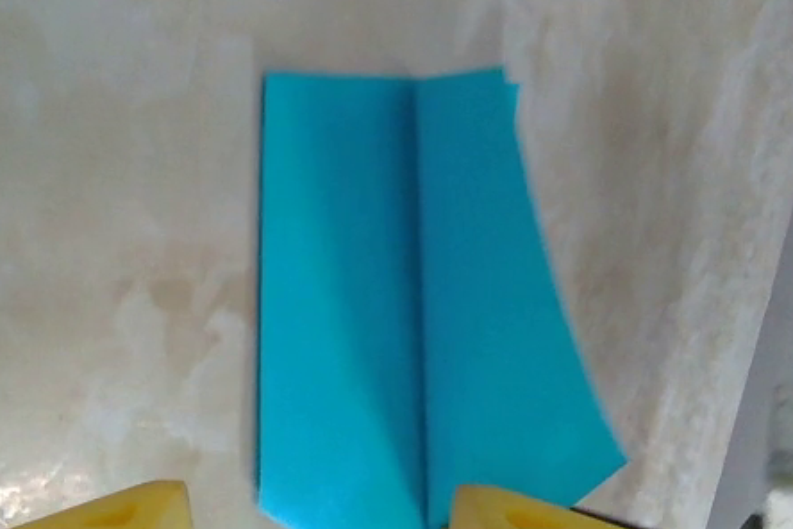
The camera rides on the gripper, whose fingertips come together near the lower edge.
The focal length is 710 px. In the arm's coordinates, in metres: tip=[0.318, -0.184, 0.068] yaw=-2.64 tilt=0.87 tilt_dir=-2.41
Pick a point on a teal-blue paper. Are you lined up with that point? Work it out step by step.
Teal-blue paper: pixel (424, 372)
Where the gripper would land, going straight down: (99, 394)
Error right in the picture ≈ 0.100 m
Error up in the picture ≈ -0.028 m (measured parallel to the ground, though from here the point appears above the landing spot)
Picture right, in the arm's axes = (cos(yaw), sin(yaw)) = (cos(-2.64), sin(-2.64)) = (-0.877, -0.481)
Picture up, in the arm's axes = (-sin(yaw), cos(yaw)) = (0.481, -0.877)
Move = error right * picture right + error up * picture up = 0.100 * (-0.877, -0.481) + (-0.028) * (0.481, -0.877) = (-0.101, -0.024) m
Goal = tip + move = (0.318, -0.184) + (-0.101, -0.024) = (0.217, -0.208) m
Distance to move = sqrt((-0.101)^2 + (-0.024)^2) = 0.104 m
Lined up (within 0.02 m)? 0.104 >= 0.02, so no
